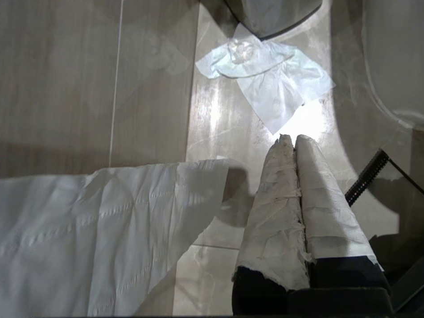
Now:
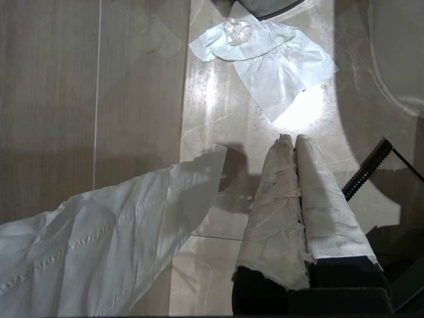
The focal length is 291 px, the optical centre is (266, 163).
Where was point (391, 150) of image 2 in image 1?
[387, 160]
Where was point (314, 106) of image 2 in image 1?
[313, 120]
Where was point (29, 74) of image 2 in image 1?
[60, 82]
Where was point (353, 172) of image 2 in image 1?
[351, 182]
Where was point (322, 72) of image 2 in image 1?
[320, 87]
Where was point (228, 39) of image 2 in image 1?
[232, 58]
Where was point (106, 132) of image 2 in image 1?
[120, 139]
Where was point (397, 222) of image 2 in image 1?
[396, 231]
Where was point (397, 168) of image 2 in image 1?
[394, 178]
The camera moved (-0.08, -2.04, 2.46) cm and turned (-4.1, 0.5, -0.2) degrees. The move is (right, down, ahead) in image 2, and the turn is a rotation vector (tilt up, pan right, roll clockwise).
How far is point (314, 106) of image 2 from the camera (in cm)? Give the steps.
In image 1: (313, 120)
Lens distortion: small
Corrected for the turn = (313, 120) rotated by (4.1, -0.5, 0.2) degrees = (311, 99)
Shift in y = 99 - 106 = -7 px, too small to triangulate
Depth ≈ 56.1 cm
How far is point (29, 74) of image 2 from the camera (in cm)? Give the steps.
In image 1: (60, 82)
Lens distortion: small
Corrected for the turn = (60, 82) rotated by (4.1, -0.5, 0.2) degrees = (52, 58)
Shift in x = 52 - 29 = 23 px
Pixels from centre = 52 - 266 = -214 px
Depth = (focal length × move right - pixels from centre × move ahead) / shift = (291 × (-0.08) - (-214) × 2.46) / 23 = (-23.28 - (-526.44)) / 23 = 503.16 / 23 = 21.9 cm
